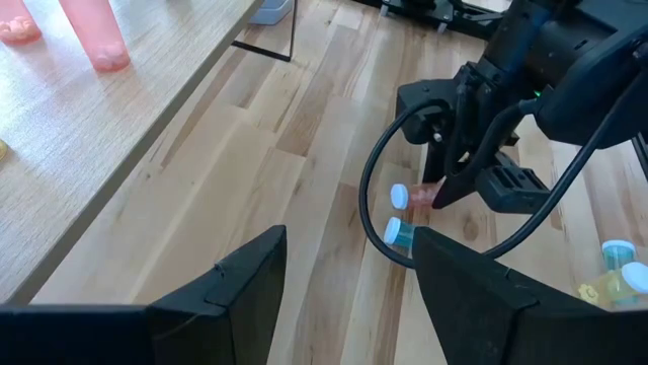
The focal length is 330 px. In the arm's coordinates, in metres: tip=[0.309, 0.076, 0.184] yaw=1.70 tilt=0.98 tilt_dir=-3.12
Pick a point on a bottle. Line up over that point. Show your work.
Bottle: pixel (620, 284)
Going straight down, the gripper lands at: (305, 347)
Error right in the picture ≈ 0.281 m
Error up in the picture ≈ 0.049 m
Picture right, in the arm's axes = (cos(yaw), sin(yaw)) = (cos(1.70), sin(1.70)) = (-0.129, 0.992)
Picture up, in the arm's axes = (-sin(yaw), cos(yaw)) = (-0.992, -0.129)
Move = error right × picture right + error up × picture up = 0.281 × (-0.129, 0.992) + 0.049 × (-0.992, -0.129) = (-0.085, 0.272) m
New position = tip + move = (0.309, 0.076) + (-0.085, 0.272) = (0.224, 0.348) m
Length of the move = √((-0.085)² + 0.272²) = 0.285 m
Lined up before the move (within 0.02 m)? 0.285 ≥ 0.02, so no
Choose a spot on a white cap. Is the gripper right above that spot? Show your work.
White cap: pixel (399, 189)
Going straight down, the gripper lands at: (305, 347)
Error right in the picture ≈ 0.092 m
Error up in the picture ≈ 0.150 m
Picture right, in the arm's axes = (cos(yaw), sin(yaw)) = (cos(1.70), sin(1.70)) = (-0.129, 0.992)
Picture up, in the arm's axes = (-sin(yaw), cos(yaw)) = (-0.992, -0.129)
Move = error right × picture right + error up × picture up = 0.092 × (-0.129, 0.992) + 0.150 × (-0.992, -0.129) = (-0.161, 0.072) m
New position = tip + move = (0.309, 0.076) + (-0.161, 0.072) = (0.148, 0.148) m
Length of the move = √((-0.161)² + 0.072²) = 0.176 m
Lined up (within 0.02 m)? 0.176 ≥ 0.02, so no
